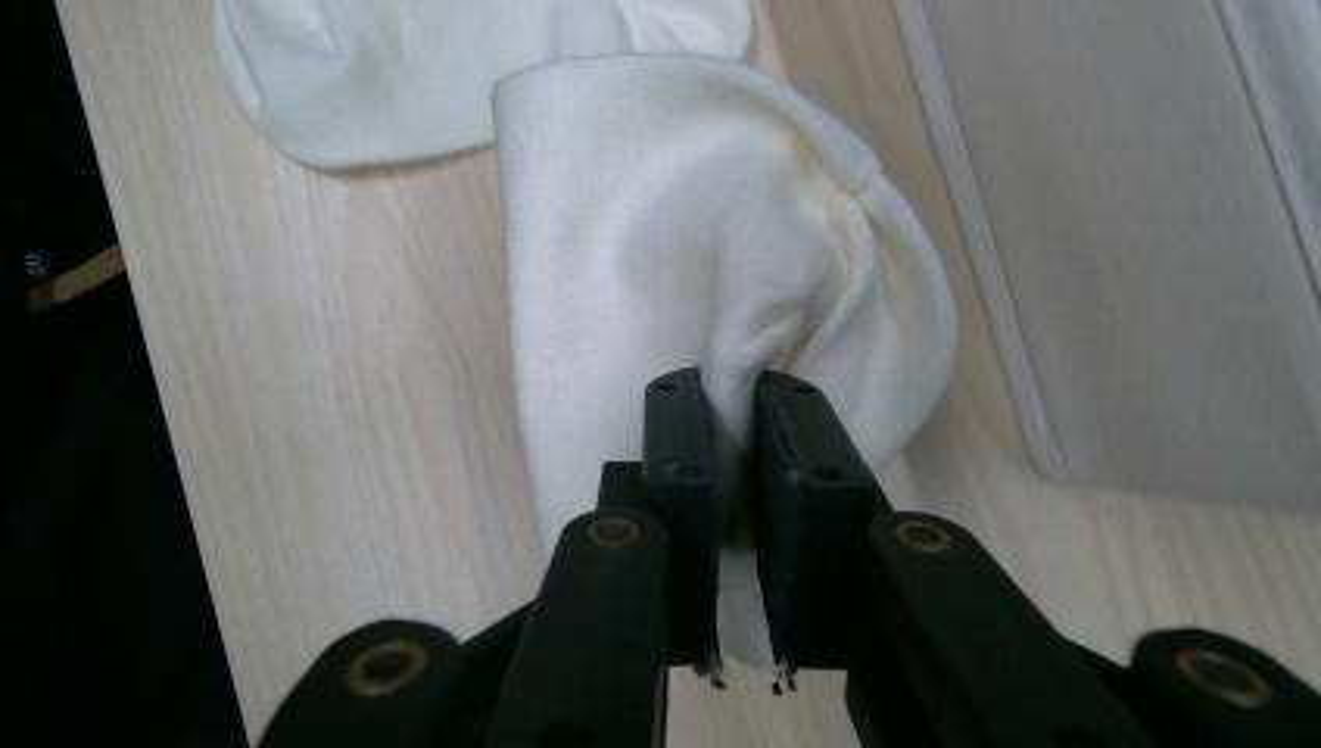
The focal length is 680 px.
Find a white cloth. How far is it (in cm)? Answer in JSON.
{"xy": [721, 250], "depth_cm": 10.6}
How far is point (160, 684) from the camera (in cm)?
28.1
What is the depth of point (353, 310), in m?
0.196
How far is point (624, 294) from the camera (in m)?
0.109
